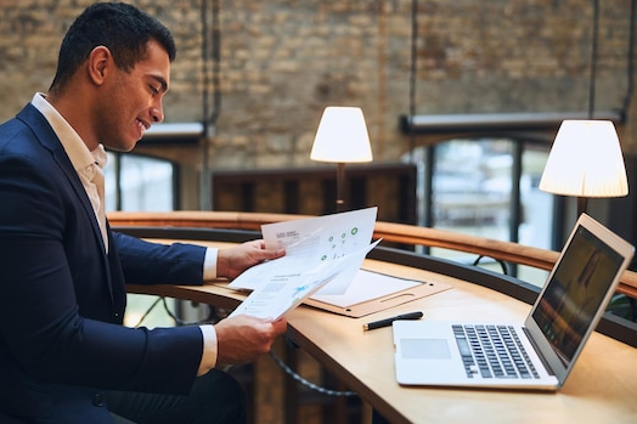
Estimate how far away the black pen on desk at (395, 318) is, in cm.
191.1
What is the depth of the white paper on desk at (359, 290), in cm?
220.5
